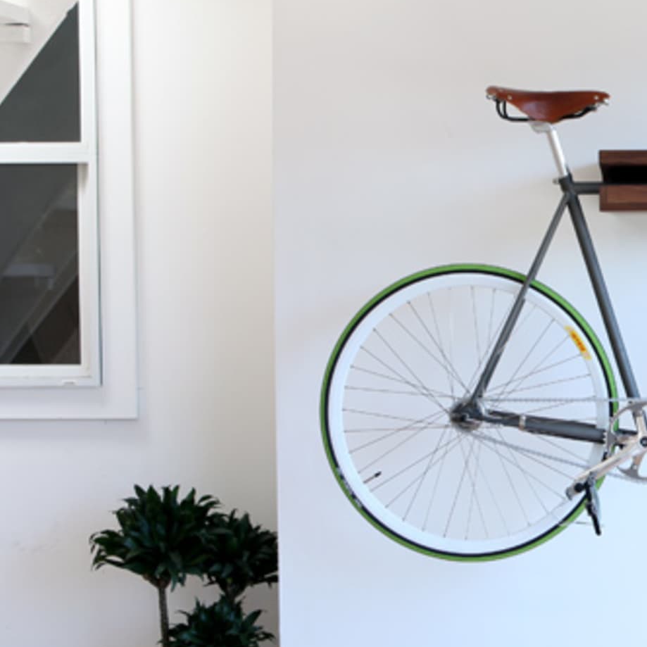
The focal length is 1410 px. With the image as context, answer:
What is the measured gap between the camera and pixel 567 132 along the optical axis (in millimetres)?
3488

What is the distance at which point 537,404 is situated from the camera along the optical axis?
11.4 ft

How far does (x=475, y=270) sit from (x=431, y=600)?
889 millimetres

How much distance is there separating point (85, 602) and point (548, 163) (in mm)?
1807

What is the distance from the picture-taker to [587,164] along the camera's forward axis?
3.48 metres

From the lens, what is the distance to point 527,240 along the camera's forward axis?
11.5ft

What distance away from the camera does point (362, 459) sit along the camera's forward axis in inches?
141

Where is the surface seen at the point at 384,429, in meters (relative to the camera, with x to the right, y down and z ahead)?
(0.15, 0.27, 3.57)

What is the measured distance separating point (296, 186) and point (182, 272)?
574 mm

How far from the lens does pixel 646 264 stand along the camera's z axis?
3472mm

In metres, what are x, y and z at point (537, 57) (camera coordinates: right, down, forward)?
(0.53, -0.66, 3.50)

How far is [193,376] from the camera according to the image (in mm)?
4005

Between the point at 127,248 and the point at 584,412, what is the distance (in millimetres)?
1377

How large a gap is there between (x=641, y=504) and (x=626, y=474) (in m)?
0.38

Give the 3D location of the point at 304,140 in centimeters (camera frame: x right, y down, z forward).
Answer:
(-5, -46, 358)

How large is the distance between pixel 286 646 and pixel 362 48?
1532 mm

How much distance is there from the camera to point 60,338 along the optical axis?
4.07m

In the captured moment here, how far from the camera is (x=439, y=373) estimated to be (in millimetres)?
3556
